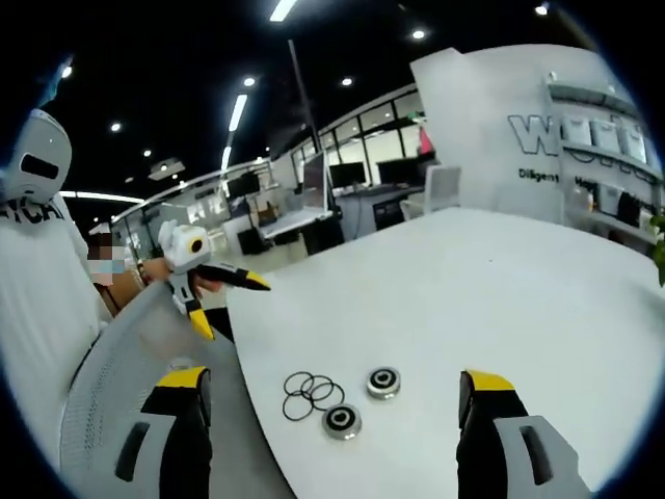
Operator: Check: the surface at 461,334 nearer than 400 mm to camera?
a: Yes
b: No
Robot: a
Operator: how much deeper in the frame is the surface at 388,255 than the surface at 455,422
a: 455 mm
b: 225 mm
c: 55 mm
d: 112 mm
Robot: a
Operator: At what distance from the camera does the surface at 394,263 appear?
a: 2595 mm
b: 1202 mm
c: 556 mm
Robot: c
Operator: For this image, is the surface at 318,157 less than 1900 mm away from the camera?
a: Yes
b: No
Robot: a
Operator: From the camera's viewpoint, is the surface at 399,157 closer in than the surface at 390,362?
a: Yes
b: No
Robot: b
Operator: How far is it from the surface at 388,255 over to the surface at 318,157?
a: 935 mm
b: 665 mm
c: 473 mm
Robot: c
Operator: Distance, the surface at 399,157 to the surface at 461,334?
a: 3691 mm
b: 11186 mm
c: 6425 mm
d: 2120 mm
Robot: a
